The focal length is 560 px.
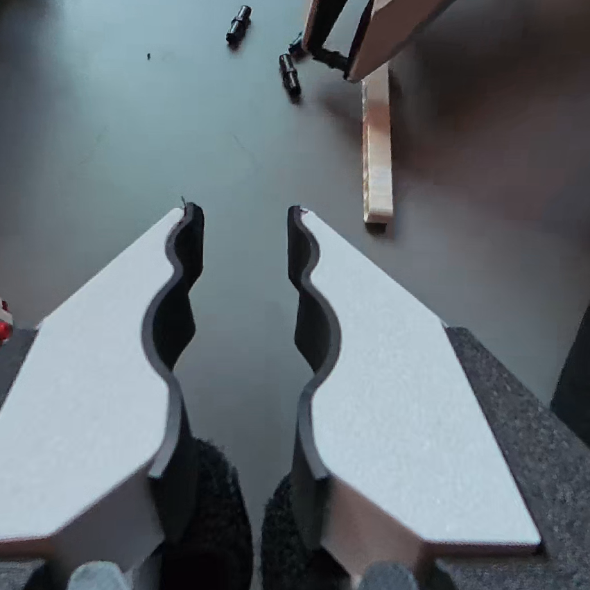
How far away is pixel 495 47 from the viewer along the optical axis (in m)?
0.223

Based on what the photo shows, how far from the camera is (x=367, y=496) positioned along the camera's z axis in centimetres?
7.0

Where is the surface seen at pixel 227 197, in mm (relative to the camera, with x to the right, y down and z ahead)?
(-24, -33, 185)

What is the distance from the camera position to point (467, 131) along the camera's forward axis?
207 millimetres

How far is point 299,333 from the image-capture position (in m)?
0.116

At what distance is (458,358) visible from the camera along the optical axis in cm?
9.3

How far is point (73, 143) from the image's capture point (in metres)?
0.184

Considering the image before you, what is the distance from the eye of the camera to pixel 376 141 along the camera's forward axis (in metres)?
0.192

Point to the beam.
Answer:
[377,158]

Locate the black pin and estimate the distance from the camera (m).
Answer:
[330, 58], 0.191 m

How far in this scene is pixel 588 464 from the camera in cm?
7.7
